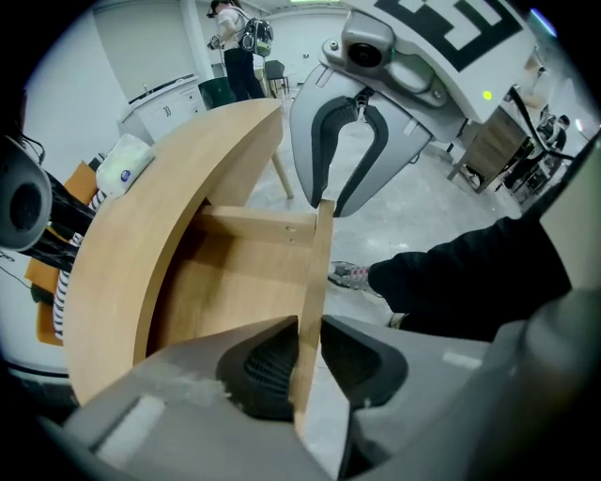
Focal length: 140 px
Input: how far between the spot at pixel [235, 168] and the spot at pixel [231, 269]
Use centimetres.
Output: 17.5cm
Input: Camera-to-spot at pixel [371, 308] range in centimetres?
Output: 49.4cm
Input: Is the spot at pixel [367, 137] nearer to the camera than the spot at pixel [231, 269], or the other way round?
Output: the spot at pixel [231, 269]
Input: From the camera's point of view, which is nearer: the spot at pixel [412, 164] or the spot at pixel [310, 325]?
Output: the spot at pixel [310, 325]
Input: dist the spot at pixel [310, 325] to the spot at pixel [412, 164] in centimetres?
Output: 134.3cm
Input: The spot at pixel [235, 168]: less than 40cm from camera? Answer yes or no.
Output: yes
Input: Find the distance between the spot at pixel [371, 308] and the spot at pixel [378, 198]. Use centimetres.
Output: 58.3cm
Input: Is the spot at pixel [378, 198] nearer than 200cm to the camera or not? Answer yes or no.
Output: yes
